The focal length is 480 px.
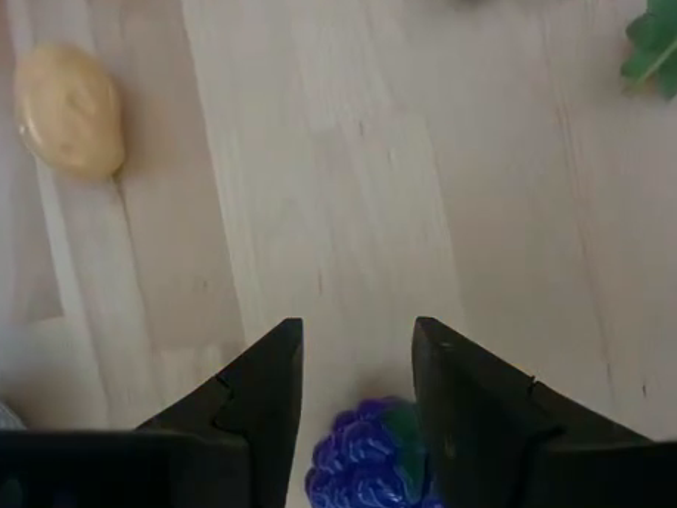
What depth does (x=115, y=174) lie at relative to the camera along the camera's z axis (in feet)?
0.708

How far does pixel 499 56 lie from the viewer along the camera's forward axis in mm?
183

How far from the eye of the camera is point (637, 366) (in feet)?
0.579

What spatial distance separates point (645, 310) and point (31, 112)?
24.7 cm

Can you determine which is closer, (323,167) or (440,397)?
(440,397)

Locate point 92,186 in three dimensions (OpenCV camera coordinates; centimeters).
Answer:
(-11.6, -3.2, 21.9)

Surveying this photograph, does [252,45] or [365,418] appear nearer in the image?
[365,418]

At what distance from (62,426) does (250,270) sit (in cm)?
12.5

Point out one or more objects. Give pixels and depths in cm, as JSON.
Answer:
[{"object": "tan potato", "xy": [70, 107], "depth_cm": 19.0}]

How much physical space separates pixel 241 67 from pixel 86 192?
94 millimetres

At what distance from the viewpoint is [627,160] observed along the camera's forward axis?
175mm

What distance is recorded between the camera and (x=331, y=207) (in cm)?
19.7

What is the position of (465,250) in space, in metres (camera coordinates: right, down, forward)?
(0.049, -0.001, 0.187)

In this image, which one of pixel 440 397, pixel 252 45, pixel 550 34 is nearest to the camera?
pixel 440 397

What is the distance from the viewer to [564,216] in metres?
0.180

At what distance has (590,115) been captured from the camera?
0.177m

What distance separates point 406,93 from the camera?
0.190 meters

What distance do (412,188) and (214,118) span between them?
0.091 meters
